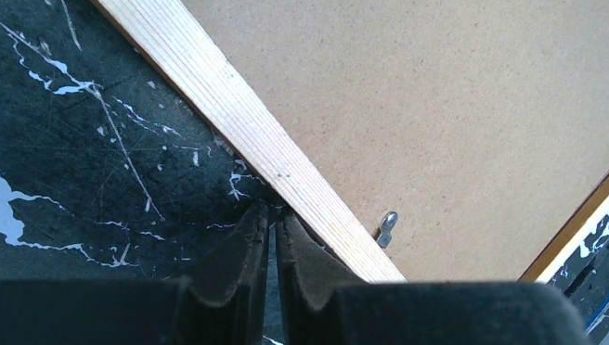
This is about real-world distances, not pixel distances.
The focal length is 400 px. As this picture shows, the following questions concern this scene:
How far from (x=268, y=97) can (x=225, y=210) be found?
44 mm

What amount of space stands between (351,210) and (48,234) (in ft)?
0.343

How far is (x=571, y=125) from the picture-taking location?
221 millimetres

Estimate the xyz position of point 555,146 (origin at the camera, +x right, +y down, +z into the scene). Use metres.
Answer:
(0.133, -0.014, 0.221)

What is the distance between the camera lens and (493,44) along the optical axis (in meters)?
0.169

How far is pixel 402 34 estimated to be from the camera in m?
0.143

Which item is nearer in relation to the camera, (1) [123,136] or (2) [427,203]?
(1) [123,136]

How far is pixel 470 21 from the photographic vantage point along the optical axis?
15.7 centimetres

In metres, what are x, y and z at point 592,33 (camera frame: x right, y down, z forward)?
(0.140, -0.068, 0.202)

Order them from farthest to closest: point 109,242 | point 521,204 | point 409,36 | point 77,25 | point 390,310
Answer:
1. point 521,204
2. point 409,36
3. point 109,242
4. point 77,25
5. point 390,310

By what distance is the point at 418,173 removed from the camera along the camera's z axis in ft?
0.568

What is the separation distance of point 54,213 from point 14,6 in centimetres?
5.7

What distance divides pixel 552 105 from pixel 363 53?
0.124m

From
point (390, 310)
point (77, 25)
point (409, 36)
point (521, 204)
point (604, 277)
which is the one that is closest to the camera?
point (390, 310)

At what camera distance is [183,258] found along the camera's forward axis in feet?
0.459

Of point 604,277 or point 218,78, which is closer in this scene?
point 218,78

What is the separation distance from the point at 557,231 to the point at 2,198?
0.286 meters

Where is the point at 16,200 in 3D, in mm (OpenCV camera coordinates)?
(-80, 8, 105)

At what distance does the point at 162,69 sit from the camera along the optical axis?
0.342 feet

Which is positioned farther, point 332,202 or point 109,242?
point 332,202

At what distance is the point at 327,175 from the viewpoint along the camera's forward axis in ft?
0.481

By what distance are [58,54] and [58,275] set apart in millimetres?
67

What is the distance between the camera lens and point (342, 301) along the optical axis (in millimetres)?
35
